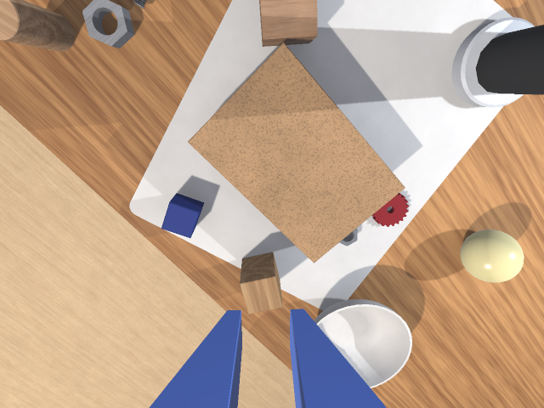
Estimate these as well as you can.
Operator: Say whether the cylinder @ (34, 26) sits closer to the lens than the gear @ (393, 213) does. True or false?
Robot: true
Operator: Let me check the distance from the gear @ (393, 213) to pixel (116, 220).
Robot: approximately 44.7 in
Operator: By what amount is the bowl @ (368, 337) deeper than the block @ (260, 283)?
Robot: approximately 4.1 in
